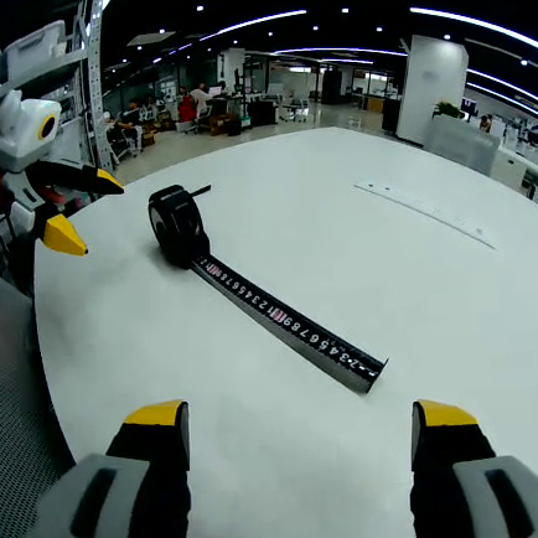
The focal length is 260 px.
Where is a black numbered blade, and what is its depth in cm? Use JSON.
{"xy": [319, 346], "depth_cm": 20.8}
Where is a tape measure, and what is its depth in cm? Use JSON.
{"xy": [176, 220], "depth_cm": 25.4}
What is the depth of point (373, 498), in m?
0.128
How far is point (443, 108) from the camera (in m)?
2.496
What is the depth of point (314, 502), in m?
0.127
